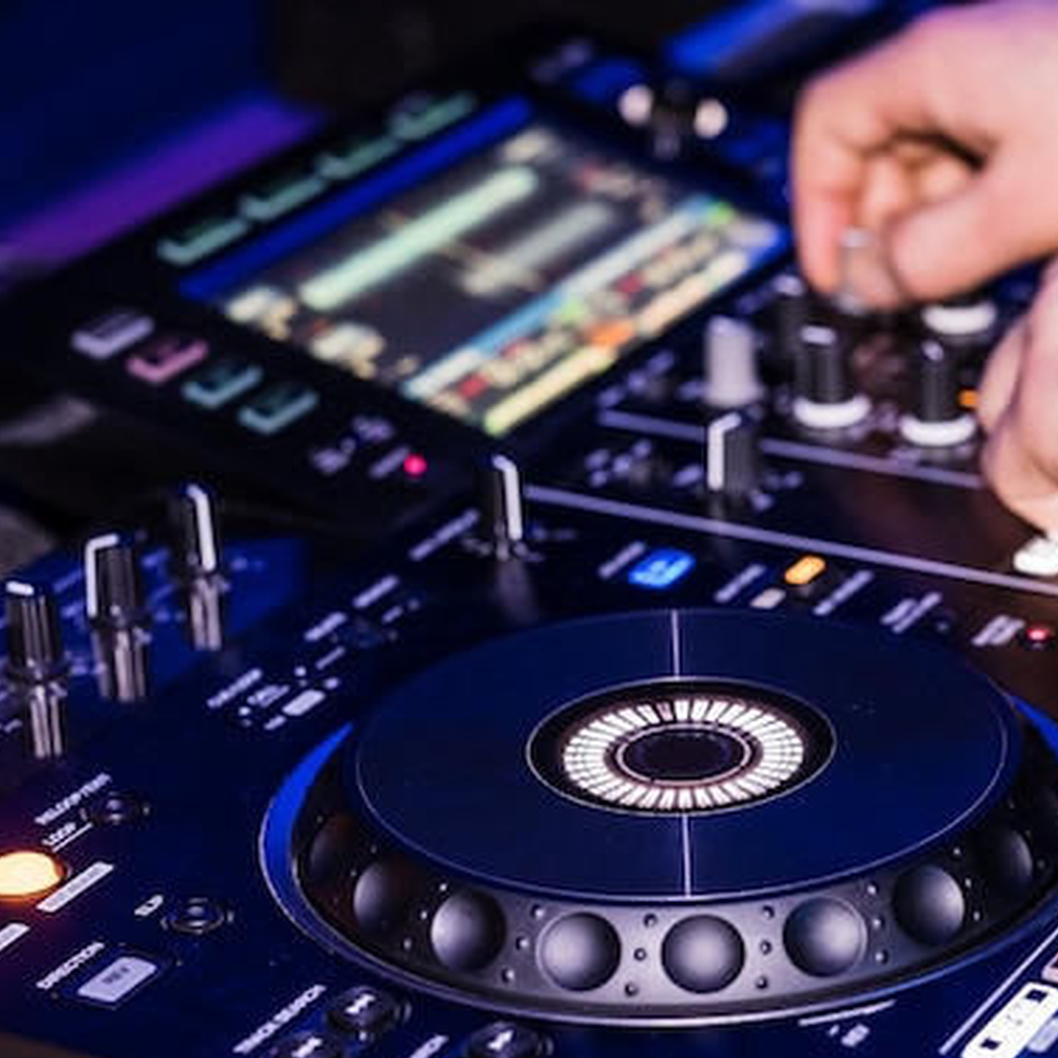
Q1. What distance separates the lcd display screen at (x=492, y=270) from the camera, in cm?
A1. 115.8 cm

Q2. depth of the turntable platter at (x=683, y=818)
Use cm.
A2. 86.9 cm

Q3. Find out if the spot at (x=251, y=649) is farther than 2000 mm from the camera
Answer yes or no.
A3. no

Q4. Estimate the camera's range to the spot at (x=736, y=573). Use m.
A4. 1.002 m

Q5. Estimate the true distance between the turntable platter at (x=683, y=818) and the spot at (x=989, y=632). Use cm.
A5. 12.4 cm

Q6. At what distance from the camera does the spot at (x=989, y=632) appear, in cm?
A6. 97.3 cm

